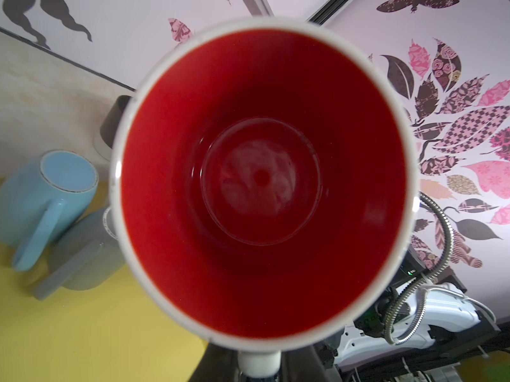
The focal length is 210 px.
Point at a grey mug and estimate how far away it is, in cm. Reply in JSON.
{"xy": [86, 261], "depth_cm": 23.9}
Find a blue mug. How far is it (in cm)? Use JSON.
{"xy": [43, 194], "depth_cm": 21.9}
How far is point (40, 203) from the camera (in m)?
0.22
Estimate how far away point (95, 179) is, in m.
0.27
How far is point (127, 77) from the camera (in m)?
0.62
